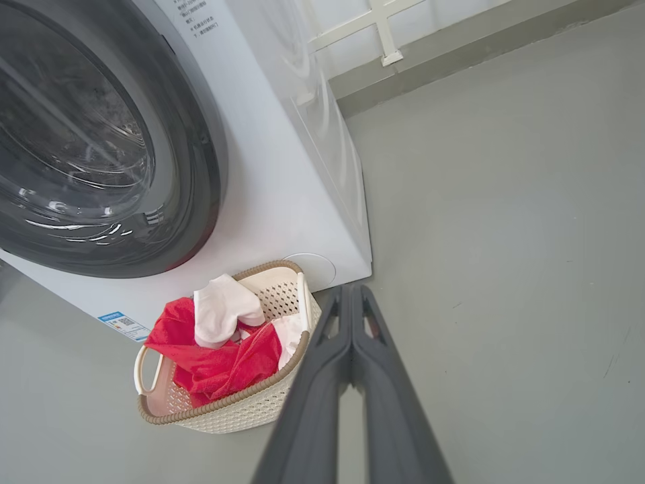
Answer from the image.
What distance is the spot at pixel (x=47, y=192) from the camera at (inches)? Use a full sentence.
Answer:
In this image, the depth of the spot at pixel (x=47, y=192) is roughly 19.6in.
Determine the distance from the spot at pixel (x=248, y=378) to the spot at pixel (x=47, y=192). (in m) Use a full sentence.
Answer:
The spot at pixel (x=248, y=378) and the spot at pixel (x=47, y=192) sit about 0.405m from each other.
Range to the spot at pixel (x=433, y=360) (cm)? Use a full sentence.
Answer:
From where the picture was taken, the spot at pixel (x=433, y=360) is about 45.0cm away.
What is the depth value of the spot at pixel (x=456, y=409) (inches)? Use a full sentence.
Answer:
The spot at pixel (x=456, y=409) has a depth from the camera of 15.6in.
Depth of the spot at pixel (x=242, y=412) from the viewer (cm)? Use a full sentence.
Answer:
The distance between the lens and the spot at pixel (x=242, y=412) is 41.9cm.
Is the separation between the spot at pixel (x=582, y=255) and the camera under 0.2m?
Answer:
no
